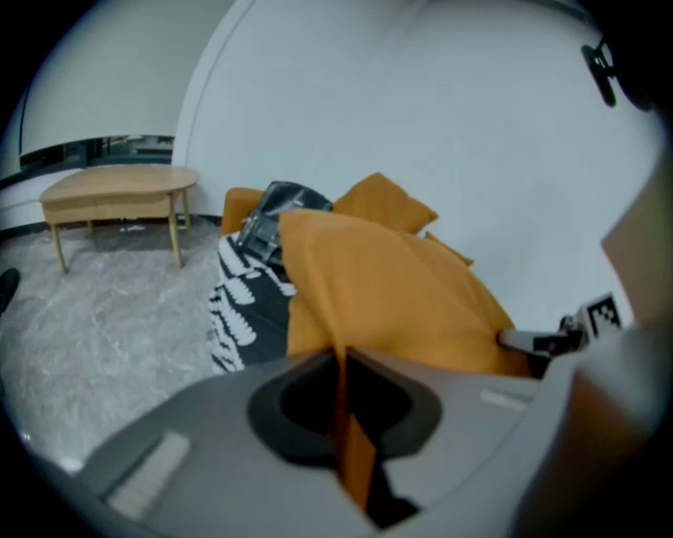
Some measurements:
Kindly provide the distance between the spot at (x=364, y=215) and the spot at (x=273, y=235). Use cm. 33.2 centimeters
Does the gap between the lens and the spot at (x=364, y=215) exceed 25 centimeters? yes
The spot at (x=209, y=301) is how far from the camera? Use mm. 448 millimeters
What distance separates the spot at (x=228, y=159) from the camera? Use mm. 799 millimeters
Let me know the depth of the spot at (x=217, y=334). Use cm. 37.2 centimeters
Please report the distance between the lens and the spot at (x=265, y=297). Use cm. 40.1 centimeters
